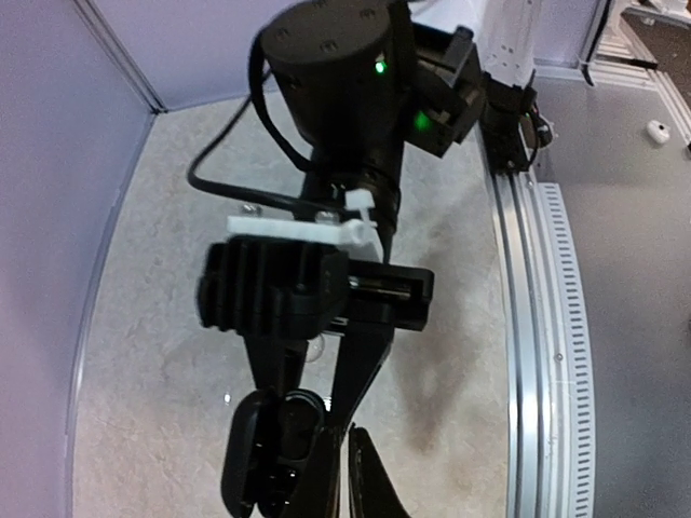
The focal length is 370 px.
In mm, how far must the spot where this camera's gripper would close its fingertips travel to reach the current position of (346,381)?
63

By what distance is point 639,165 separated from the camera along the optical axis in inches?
20.38

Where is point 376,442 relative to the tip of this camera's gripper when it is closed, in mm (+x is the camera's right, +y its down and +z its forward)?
(42, 189, 335)

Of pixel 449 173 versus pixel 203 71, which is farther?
pixel 203 71

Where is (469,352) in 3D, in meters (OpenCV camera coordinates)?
(0.167, 0.130, 0.456)

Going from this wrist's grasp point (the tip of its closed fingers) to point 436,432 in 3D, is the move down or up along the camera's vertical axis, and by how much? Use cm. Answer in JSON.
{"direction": "down", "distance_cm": 17.4}

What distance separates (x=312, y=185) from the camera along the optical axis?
0.197 m

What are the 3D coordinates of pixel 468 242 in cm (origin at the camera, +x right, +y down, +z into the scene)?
(18.3, -1.8, 51.9)

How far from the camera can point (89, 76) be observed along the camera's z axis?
1.907ft

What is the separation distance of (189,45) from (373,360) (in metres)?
0.801

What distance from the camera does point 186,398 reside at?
488 mm

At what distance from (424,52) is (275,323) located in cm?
20.1

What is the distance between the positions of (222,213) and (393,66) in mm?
518

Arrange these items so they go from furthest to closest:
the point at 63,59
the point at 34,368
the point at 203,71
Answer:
the point at 203,71 > the point at 63,59 > the point at 34,368

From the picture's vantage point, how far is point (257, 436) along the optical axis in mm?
133

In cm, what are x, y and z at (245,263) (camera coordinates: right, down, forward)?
(-2.5, 0.2, 9.3)

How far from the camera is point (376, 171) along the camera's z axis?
19.4cm

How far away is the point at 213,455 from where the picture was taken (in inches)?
17.65

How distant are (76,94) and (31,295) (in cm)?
39.8

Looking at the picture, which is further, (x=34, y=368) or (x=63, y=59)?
(x=63, y=59)

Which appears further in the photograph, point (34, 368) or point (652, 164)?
point (652, 164)

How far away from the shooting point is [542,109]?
1.962ft

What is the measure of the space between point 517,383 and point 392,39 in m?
0.441

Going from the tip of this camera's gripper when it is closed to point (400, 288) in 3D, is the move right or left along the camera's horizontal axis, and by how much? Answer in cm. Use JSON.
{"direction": "right", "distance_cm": 2.5}

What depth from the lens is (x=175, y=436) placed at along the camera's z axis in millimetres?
467

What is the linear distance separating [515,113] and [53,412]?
3.110 ft

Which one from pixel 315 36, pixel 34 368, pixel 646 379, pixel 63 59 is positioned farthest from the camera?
pixel 63 59
